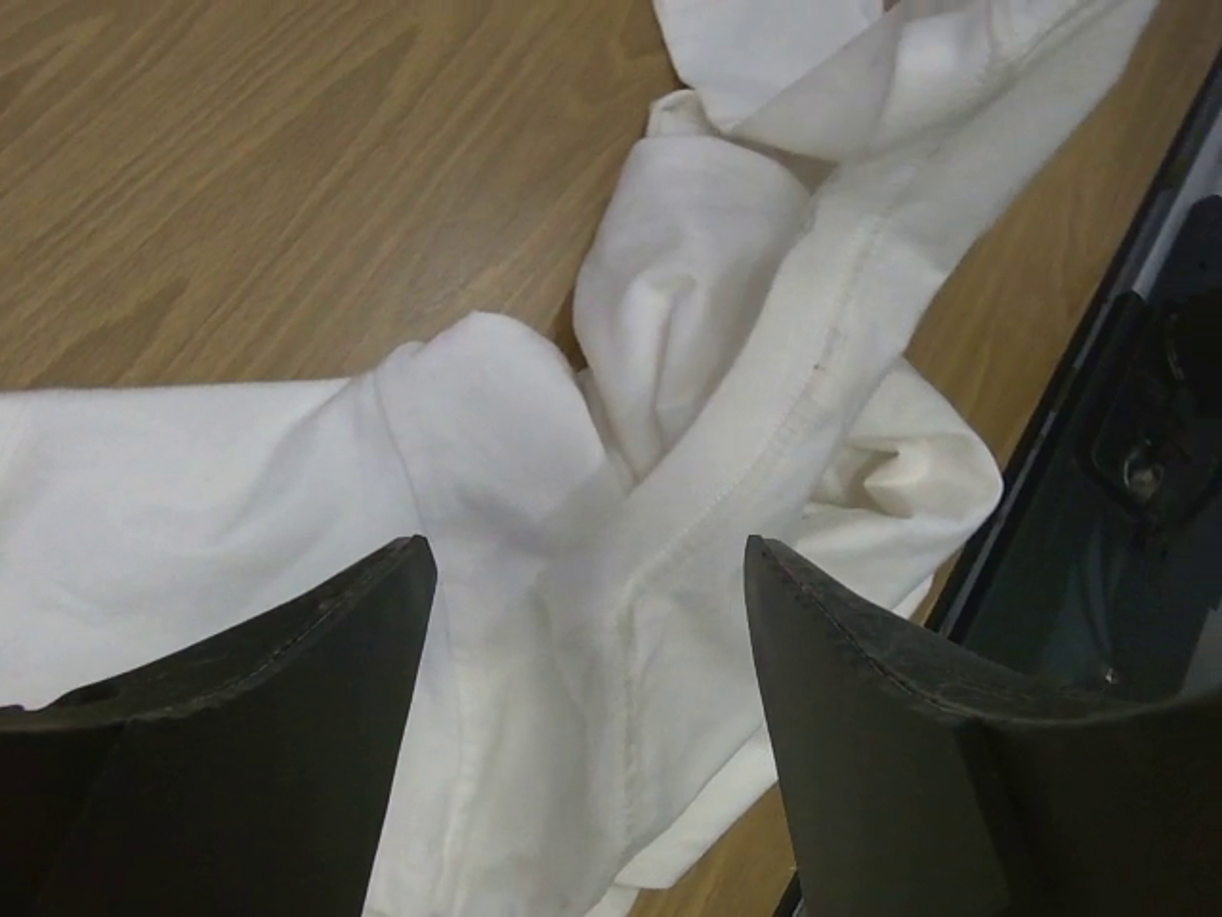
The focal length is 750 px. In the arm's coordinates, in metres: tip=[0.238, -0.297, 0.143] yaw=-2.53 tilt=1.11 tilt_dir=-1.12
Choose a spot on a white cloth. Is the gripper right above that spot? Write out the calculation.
White cloth: at (562, 505)
Going straight down, the gripper lands at: (507, 578)
Gap right in the picture ≈ 0.014 m
Gap up in the picture ≈ 0.021 m
Picture right, in the arm's axes = (cos(yaw), sin(yaw)) = (cos(-2.53), sin(-2.53)) = (-0.819, -0.574)
Picture up, in the arm's axes = (-sin(yaw), cos(yaw)) = (0.574, -0.819)
Move = gap right * picture right + gap up * picture up = 0.014 * (-0.819, -0.574) + 0.021 * (0.574, -0.819) = (0.001, -0.025) m
Target = tip + move = (0.238, -0.297) + (0.001, -0.025) = (0.239, -0.322) m
Length of the move = sqrt(0.001^2 + (-0.025)^2) = 0.025 m
Lined up (within 0.02 m)? 0.025 >= 0.02, so no
